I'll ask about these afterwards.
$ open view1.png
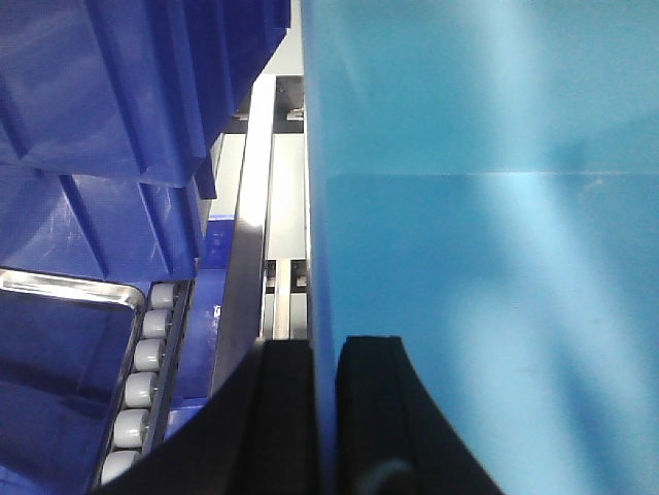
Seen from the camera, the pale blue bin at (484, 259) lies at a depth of 21.6 cm.
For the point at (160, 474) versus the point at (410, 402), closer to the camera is the point at (160, 474).
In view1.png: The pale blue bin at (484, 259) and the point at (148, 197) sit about 31.6 cm from each other.
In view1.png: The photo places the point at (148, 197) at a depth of 44.1 cm.
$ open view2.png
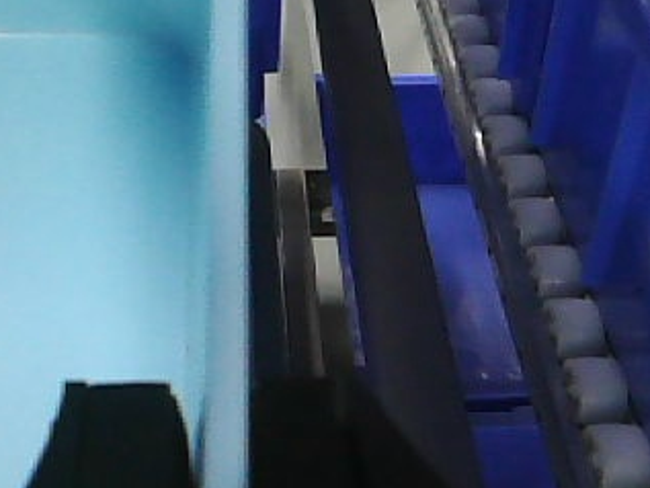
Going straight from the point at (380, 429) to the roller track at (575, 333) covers 40.3 cm.
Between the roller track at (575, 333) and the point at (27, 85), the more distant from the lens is the roller track at (575, 333).
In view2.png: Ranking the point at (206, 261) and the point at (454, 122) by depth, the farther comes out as the point at (454, 122).
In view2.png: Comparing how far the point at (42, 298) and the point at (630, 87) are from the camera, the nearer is the point at (42, 298).
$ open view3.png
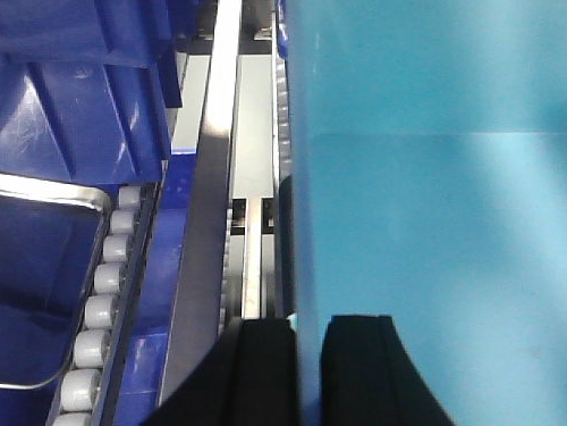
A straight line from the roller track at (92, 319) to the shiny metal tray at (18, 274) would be 7.6 cm long.
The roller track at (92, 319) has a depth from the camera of 48.7 cm.
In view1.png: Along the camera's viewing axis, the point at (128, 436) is 41.7 cm out.
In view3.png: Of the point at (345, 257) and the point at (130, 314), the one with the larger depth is the point at (130, 314).
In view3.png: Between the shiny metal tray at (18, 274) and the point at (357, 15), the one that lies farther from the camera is the shiny metal tray at (18, 274).
